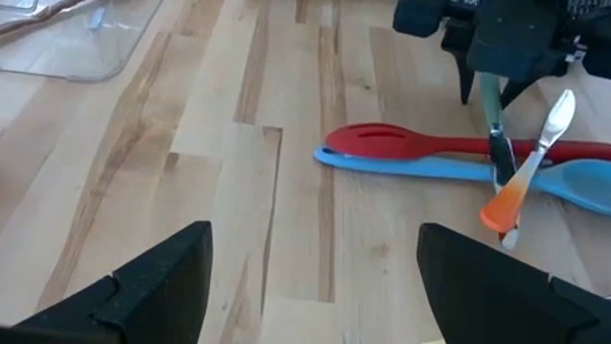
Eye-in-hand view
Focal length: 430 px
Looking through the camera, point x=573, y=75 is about 0.49 meters away.
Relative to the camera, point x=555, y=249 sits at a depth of 0.32 meters.
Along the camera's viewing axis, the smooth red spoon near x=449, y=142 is 0.36 meters out.
